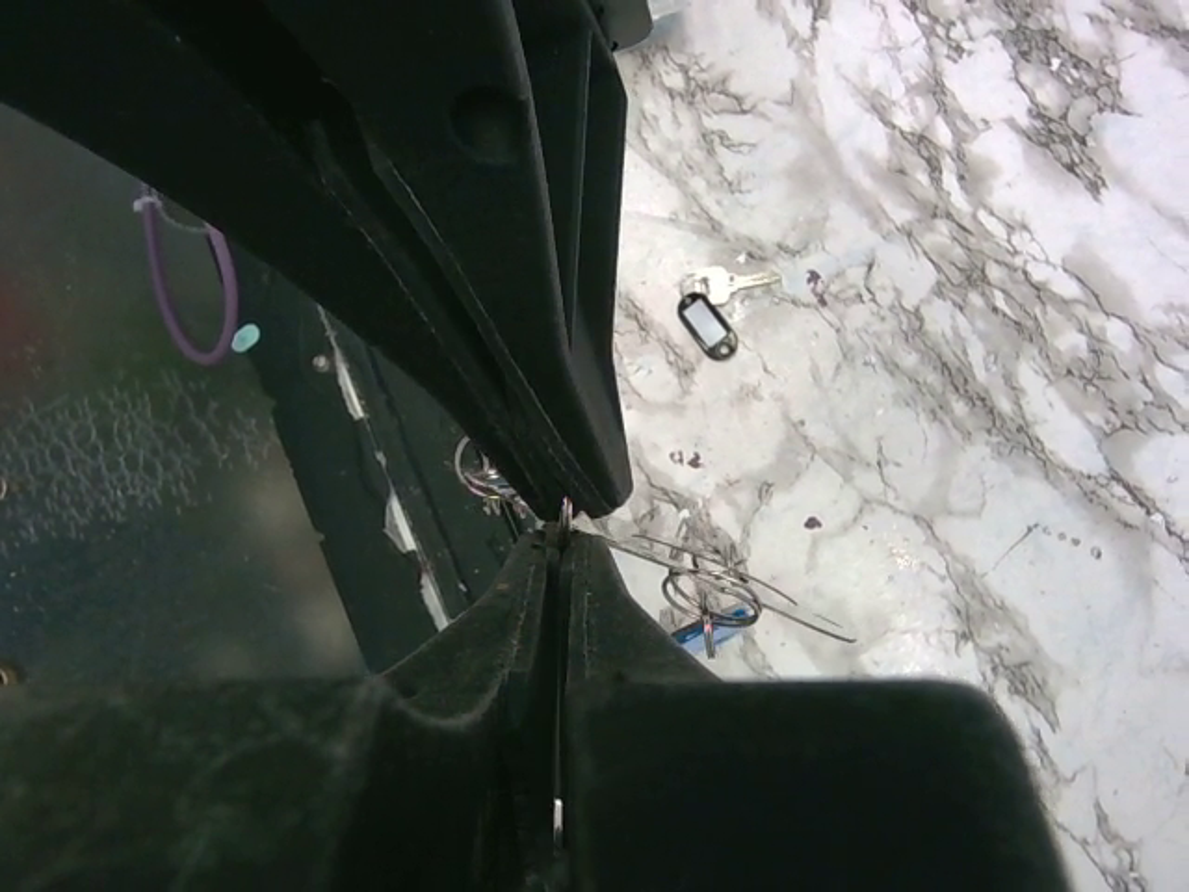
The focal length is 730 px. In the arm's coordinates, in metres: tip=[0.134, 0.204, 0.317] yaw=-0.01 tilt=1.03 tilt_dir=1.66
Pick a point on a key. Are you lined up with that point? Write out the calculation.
Key: pixel (719, 283)
Where the gripper would land if lowered straight down: (679, 559)
Error right in the picture ~ 0.030 m
Error up in the picture ~ 0.172 m
Picture right, in the arm's axes = (cos(yaw), sin(yaw)) = (cos(-0.01), sin(-0.01)) = (1.000, -0.010)
Picture up, in the arm's axes = (-sin(yaw), cos(yaw)) = (0.010, 1.000)
Move = error right * picture right + error up * picture up = 0.030 * (1.000, -0.010) + 0.172 * (0.010, 1.000) = (0.032, 0.172) m
Goal = tip + move = (0.134, 0.204) + (0.032, 0.172) = (0.166, 0.376) m
Length of the move = sqrt(0.032**2 + 0.172**2) = 0.175 m
Lined up (within 0.02 m)? 0.175 >= 0.02, so no
